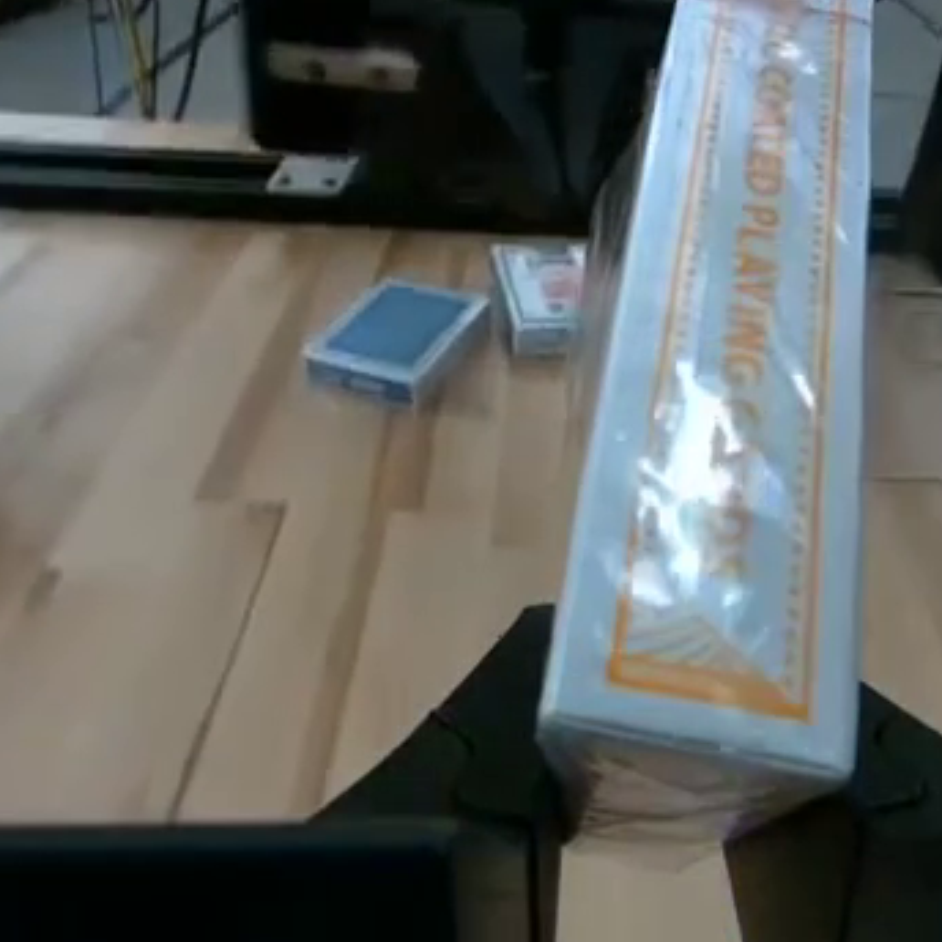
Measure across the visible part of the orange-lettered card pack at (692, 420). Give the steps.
Physical size ~ 2.2 cm
Endpoints: (591, 418), (865, 425)
Size in the image = sqrt((865 - 591)**2 + (425 - 418)**2) = 274 px
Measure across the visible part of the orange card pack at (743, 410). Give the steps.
Physical size ~ 2.2 cm
Endpoints: (594, 407), (859, 413)
Size in the image = sqrt((859 - 594)**2 + (413 - 407)**2) = 265 px
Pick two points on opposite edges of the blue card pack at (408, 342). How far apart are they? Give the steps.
Physical size ~ 7.2 cm
Endpoints: (328, 329), (465, 352)
Size in the image = sqrt((465 - 328)**2 + (352 - 329)**2) = 139 px
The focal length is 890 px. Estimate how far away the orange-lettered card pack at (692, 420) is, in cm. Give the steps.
Distance = focal length * physical size / size in the image = 890 * 2.2 / 274 = 7.1 cm
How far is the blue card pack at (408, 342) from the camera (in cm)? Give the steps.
Distance = focal length * physical size / size in the image = 890 * 7.2 / 139 = 46.1 cm
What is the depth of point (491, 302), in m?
0.528
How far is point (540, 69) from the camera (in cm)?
27.7
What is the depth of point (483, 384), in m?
0.462
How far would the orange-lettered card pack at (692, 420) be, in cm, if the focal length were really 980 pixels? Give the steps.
Distance = focal length * physical size / size in the image = 980 * 2.2 / 274 = 7.9 cm
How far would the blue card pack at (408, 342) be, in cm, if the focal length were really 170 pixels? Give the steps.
Distance = focal length * physical size / size in the image = 170 * 7.2 / 139 = 8.8 cm
